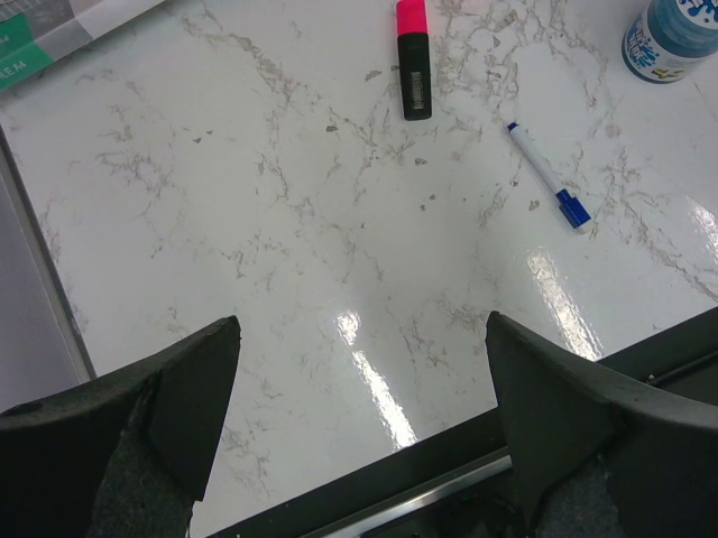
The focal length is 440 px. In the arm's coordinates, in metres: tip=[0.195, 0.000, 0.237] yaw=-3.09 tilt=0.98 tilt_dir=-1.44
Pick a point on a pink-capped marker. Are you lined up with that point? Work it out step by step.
Pink-capped marker: pixel (412, 28)
Going straight down, the gripper lands at: (395, 318)
Gap right in the picture ≈ 0.019 m
Gap up in the picture ≈ 0.250 m
Picture right, in the arm's axes = (cos(yaw), sin(yaw)) = (cos(-3.09), sin(-3.09)) = (-0.999, -0.052)
Picture up, in the arm's axes = (-sin(yaw), cos(yaw)) = (0.052, -0.999)
Move = gap right * picture right + gap up * picture up = 0.019 * (-0.999, -0.052) + 0.250 * (0.052, -0.999) = (-0.006, -0.251) m
Goal = tip + move = (0.195, 0.000) + (-0.006, -0.251) = (0.189, -0.251) m
Distance to move = sqrt((-0.006)^2 + (-0.251)^2) = 0.251 m
Lined up (within 0.02 m)? 0.251 >= 0.02, so no
